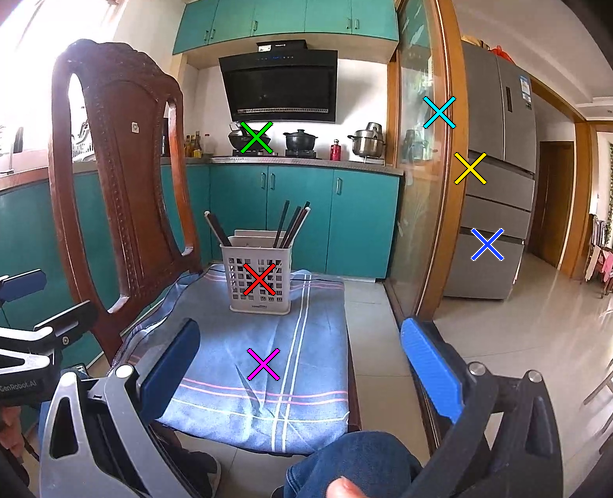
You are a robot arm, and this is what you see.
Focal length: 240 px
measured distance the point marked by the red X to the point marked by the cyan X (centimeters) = 100.3
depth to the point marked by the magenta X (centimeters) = 35.7
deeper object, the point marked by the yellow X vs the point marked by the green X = point marked by the green X
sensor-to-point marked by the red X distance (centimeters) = 48.4
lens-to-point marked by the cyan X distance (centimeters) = 81.2
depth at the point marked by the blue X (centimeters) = 126.8
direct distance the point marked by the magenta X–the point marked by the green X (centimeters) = 159.2
